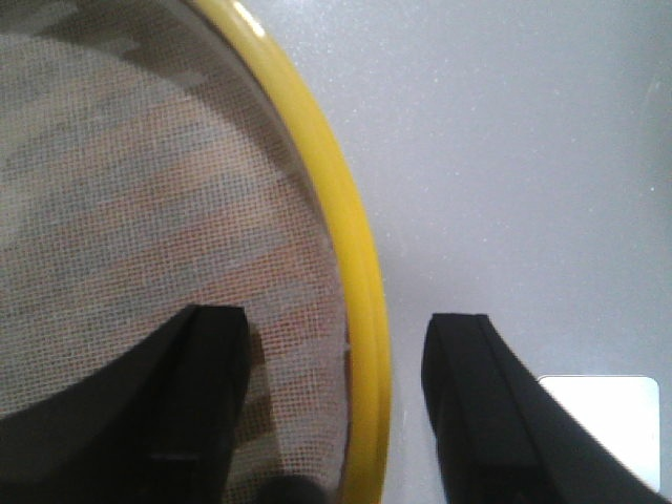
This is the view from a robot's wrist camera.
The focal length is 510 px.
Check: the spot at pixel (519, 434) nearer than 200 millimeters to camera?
yep
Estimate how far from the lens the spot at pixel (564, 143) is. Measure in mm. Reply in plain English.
Somewhere near 154 millimeters.
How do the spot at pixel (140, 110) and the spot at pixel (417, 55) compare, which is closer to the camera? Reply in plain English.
The spot at pixel (140, 110) is nearer the lens.
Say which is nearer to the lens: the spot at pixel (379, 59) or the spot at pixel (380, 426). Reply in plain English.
The spot at pixel (380, 426), it seems.
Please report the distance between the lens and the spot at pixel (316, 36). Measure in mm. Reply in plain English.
159 millimeters or so.
